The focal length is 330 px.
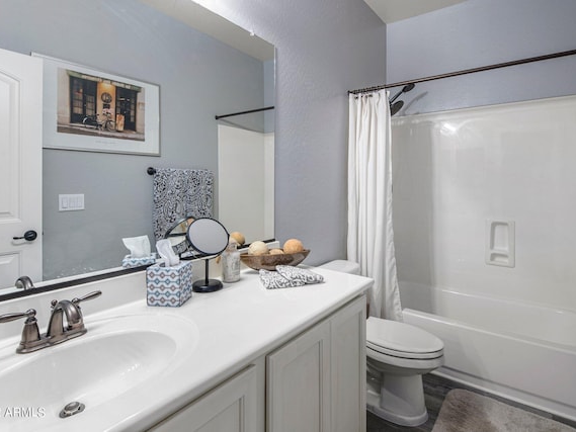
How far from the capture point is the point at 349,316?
1.24m

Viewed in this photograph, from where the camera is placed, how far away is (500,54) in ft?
8.15

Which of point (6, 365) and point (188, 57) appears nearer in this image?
point (6, 365)

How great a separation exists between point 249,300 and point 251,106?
3.11ft

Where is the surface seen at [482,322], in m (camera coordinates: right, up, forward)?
(1.49, -0.81, 2.48)

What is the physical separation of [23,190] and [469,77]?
291 centimetres

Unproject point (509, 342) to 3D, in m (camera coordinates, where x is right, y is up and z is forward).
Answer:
(1.26, -0.72, 1.84)

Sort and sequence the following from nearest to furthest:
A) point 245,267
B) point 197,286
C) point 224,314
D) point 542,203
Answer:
1. point 224,314
2. point 197,286
3. point 245,267
4. point 542,203

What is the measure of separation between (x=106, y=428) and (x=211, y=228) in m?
0.82

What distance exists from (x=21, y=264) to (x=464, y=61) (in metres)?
3.07

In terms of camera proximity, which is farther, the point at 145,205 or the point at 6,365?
the point at 145,205

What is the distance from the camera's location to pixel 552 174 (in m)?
2.28

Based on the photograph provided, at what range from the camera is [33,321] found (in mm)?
818

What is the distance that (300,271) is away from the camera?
137cm

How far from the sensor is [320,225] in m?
2.10

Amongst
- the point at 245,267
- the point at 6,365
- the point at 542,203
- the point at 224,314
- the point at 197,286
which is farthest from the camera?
the point at 542,203

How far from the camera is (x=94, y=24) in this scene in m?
1.03

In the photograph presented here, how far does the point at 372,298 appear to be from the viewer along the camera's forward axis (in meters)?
2.20

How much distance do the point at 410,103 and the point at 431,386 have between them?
7.26 feet

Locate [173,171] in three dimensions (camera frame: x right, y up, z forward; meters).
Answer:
(-0.43, 0.17, 1.24)

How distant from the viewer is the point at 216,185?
143cm

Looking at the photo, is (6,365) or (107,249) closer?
(6,365)

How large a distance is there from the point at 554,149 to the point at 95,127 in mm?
2760
